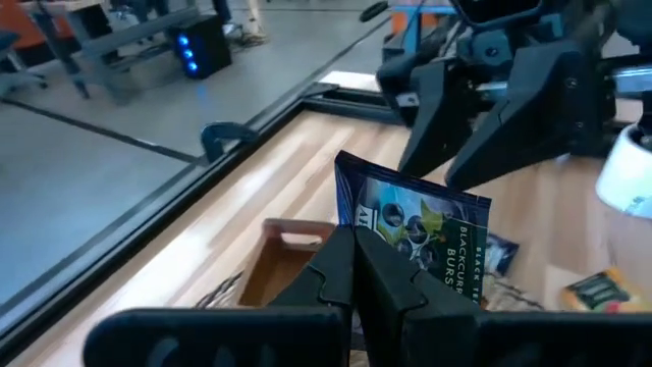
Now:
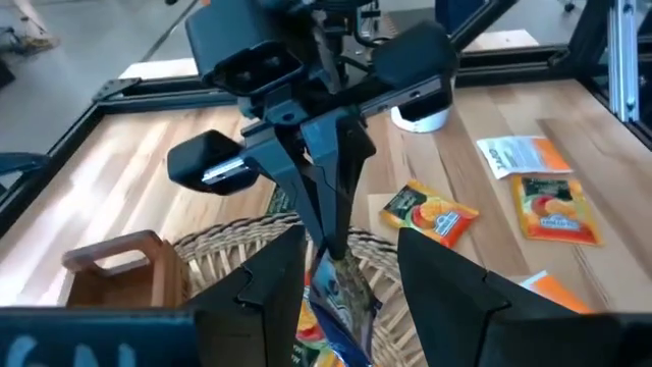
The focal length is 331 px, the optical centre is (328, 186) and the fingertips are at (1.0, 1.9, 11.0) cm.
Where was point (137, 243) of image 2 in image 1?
[320, 231]
